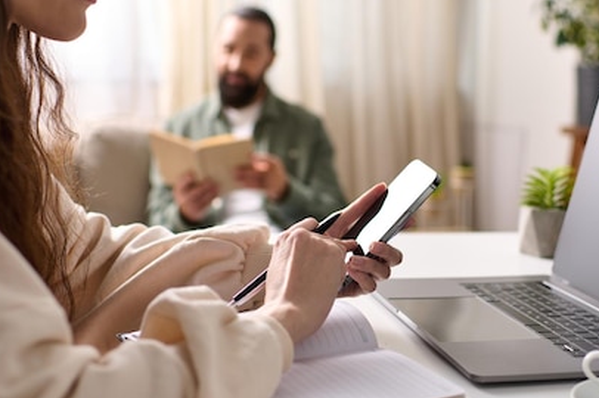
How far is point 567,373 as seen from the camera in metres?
0.79

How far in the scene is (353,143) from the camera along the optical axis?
11.9ft

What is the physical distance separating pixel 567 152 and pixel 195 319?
106 inches

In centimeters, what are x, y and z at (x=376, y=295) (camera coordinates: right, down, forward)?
(10, 12, 111)

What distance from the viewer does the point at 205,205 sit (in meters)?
2.41

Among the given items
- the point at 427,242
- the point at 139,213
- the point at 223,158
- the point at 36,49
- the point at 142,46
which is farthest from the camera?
the point at 142,46

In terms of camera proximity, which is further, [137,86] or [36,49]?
[137,86]

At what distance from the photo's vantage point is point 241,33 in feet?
9.62

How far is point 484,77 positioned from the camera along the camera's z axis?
143 inches

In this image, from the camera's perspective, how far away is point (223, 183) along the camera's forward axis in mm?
2375

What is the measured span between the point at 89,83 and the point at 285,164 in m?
0.82

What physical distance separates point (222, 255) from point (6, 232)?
0.27m

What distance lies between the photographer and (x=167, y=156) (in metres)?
2.29

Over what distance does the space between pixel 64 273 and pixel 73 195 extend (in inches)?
8.1

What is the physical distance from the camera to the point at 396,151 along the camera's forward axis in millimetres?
3690

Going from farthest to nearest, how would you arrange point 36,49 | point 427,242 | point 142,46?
point 142,46
point 427,242
point 36,49

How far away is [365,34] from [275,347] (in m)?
2.95

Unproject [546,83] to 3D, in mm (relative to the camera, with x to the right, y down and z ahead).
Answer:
(925, -434, 3286)

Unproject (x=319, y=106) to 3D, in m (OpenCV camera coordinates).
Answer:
(0.08, -0.36, 3.49)

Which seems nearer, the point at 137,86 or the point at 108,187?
the point at 108,187

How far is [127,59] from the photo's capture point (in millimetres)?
3233

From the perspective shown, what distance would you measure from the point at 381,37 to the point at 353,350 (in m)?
2.84

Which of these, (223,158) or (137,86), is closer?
(223,158)
